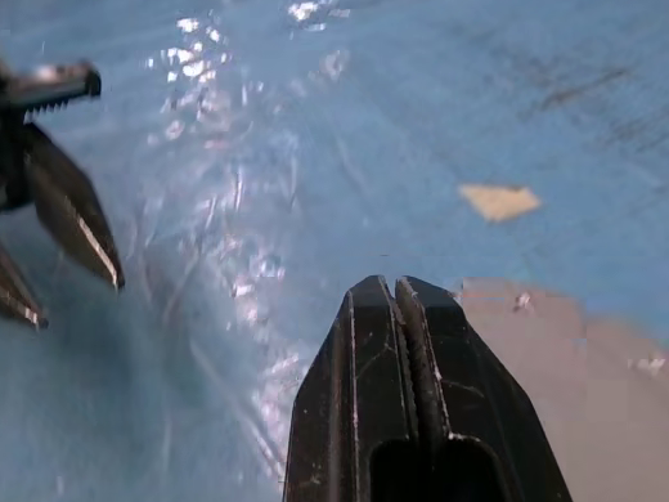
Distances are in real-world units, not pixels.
1. need distance the point at column 278, row 250 to the point at column 133, row 213
I get 9 cm.
2. Which is at a greater distance from the camera, the point at column 304, row 34 or the point at column 175, row 175?
That would be the point at column 304, row 34.
3. What's the range from the camera to the point at column 129, row 255?
It's 23 cm away.
